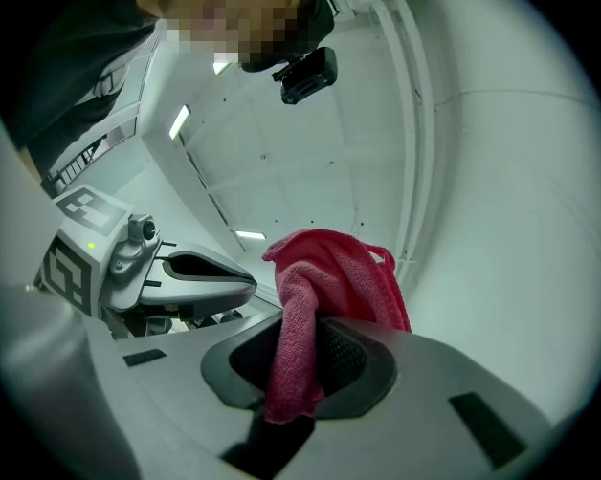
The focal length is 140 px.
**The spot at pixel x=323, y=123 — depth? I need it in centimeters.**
~170.4 cm

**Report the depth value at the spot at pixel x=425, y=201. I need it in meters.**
~1.209 m

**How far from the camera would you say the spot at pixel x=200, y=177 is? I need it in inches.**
~151.7 in

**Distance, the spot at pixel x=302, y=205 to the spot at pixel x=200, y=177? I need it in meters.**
~3.584 m

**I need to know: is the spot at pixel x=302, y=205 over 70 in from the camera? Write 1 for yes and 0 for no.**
1

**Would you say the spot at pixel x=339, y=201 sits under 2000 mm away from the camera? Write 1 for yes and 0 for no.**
0

